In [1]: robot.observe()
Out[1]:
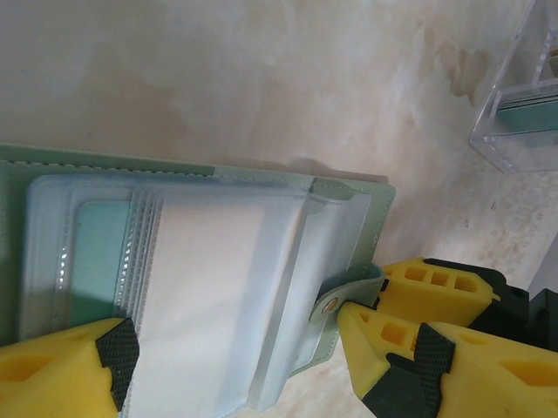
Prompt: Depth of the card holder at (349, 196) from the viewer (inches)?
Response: That's 5.7 inches.

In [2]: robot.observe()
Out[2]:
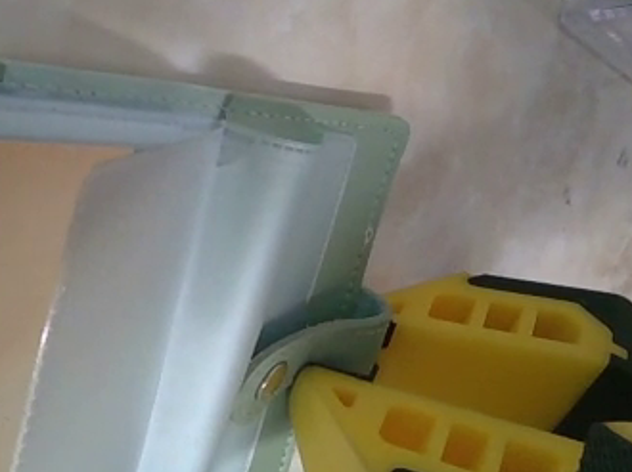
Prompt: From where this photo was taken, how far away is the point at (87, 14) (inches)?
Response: It's roughly 4.1 inches from the lens.

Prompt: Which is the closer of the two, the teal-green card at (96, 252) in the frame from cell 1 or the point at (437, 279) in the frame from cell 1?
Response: That's the teal-green card at (96, 252) in the frame from cell 1.

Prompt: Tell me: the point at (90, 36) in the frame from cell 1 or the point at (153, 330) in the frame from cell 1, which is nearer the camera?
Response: The point at (90, 36) in the frame from cell 1 sits closer.

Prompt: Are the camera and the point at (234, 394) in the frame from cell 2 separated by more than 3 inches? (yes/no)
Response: yes

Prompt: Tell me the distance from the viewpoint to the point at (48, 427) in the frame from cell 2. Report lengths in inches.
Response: The depth is 4.8 inches.

